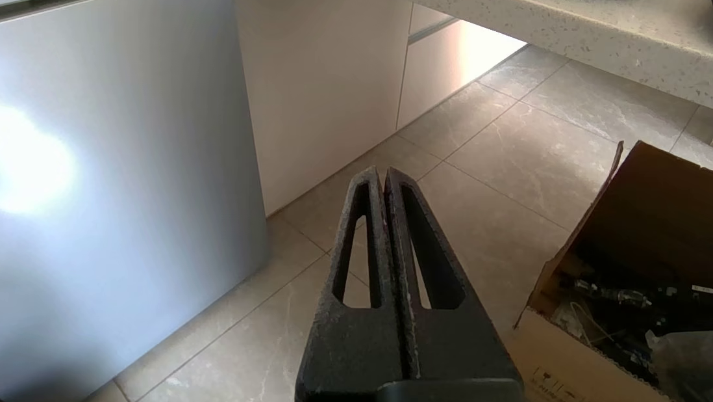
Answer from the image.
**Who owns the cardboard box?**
Can't tell from the photo

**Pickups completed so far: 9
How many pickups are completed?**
9 pickups have been completed so far.

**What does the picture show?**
A black two-fingered gripper points over a tiled floor, with pale cabinets, a shiny silver panel and an open cardboard box of odds and ends around it.

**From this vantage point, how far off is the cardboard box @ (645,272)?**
1.09 m.

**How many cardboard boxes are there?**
One

